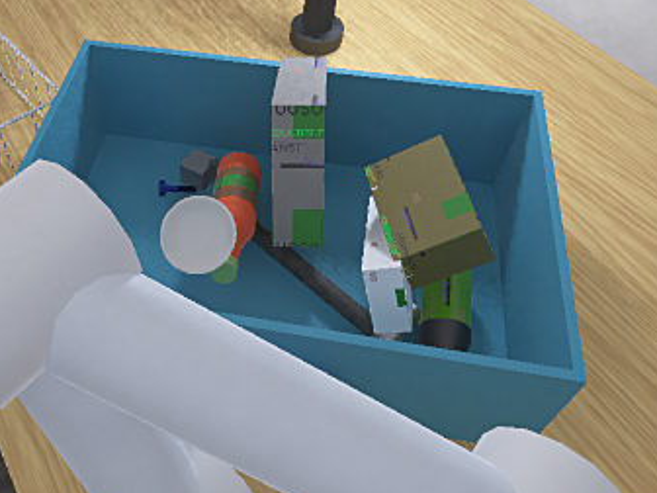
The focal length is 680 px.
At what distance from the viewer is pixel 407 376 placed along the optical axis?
69.1cm

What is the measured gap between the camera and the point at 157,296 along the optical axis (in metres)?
0.385

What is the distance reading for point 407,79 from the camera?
89.3 centimetres

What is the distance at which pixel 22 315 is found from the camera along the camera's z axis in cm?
33.4

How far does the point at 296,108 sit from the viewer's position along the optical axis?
2.418ft

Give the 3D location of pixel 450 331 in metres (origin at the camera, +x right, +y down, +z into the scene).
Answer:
(0.132, 0.094, 0.798)

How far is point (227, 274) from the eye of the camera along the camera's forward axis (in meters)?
0.752

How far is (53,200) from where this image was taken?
35.5 cm

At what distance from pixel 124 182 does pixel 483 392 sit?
1.834ft

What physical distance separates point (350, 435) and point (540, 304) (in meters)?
0.423

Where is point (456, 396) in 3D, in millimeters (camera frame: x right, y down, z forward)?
(123, 147, 712)

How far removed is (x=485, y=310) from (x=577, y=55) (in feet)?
1.891

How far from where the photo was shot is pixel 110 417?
0.416 meters

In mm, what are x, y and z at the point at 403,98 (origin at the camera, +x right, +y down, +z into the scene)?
(96, -194, 914)

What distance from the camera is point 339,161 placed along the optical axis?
1015 mm
